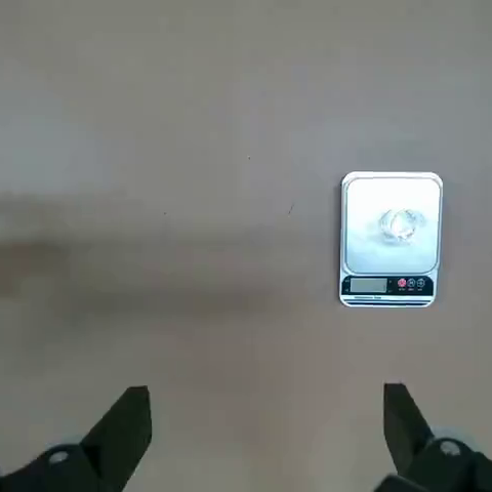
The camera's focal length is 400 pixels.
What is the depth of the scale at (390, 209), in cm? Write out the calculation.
Real size ≈ 20.0 cm
Opposite edges: (389, 305), (392, 172)
Size in pixels = √((392 - 389)² + (305 - 172)²) = 133 px
Depth = focal length × real size / size in pixels = 400 × 20.0 / 133 = 60.2 cm
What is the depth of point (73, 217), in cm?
61.4
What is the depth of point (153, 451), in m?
0.67
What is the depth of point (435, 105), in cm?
58.2
